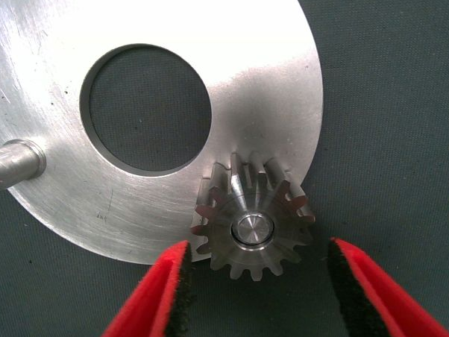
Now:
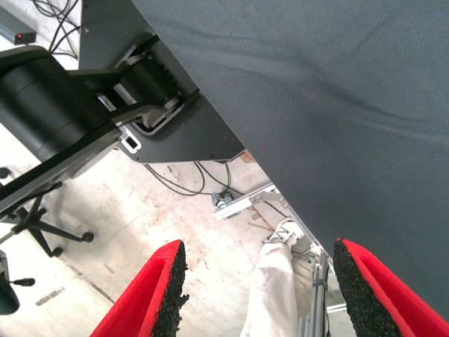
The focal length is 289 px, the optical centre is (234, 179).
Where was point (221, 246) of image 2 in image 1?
out of view
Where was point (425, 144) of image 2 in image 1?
out of view
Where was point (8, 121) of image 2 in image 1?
out of view
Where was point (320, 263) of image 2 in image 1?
out of view
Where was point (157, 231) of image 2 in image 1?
out of view
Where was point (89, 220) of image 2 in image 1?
out of view
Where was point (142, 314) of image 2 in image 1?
on the gripper
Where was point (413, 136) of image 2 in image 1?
out of view
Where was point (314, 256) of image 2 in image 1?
out of view
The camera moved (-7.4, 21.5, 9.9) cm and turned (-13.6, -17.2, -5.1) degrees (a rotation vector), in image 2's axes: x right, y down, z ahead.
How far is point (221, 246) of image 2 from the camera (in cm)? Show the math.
In image 1: out of view, so can't triangulate
Depth ≈ 168.6 cm
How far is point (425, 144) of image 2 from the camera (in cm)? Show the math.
In image 1: out of view, so can't triangulate
Depth ≈ 16.3 cm
